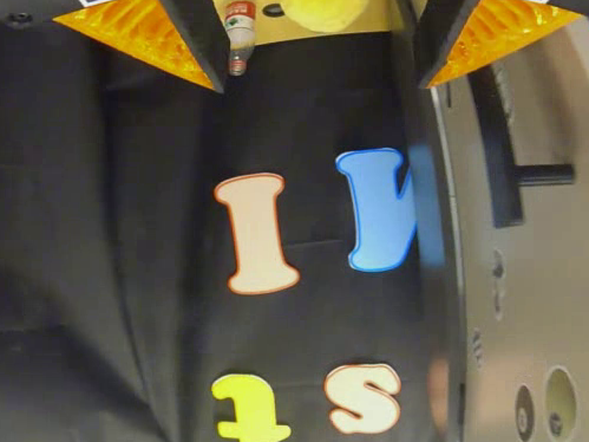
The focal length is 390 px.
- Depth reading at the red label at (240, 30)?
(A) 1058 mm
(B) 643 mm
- (B) 643 mm
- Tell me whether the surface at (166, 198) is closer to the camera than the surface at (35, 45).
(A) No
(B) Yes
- (A) No
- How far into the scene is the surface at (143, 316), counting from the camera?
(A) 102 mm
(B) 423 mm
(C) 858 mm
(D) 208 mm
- (C) 858 mm
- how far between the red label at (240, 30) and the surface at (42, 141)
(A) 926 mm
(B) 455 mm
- (B) 455 mm
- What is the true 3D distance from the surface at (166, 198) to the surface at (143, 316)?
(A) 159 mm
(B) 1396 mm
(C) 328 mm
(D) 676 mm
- (C) 328 mm
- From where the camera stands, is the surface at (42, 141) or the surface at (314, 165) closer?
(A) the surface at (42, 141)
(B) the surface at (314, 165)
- (A) the surface at (42, 141)
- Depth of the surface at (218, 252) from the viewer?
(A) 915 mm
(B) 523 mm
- (A) 915 mm
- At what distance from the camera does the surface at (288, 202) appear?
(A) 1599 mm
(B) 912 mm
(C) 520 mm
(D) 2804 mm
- (B) 912 mm
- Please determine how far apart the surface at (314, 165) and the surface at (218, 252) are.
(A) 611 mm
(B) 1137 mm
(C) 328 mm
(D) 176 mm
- (C) 328 mm
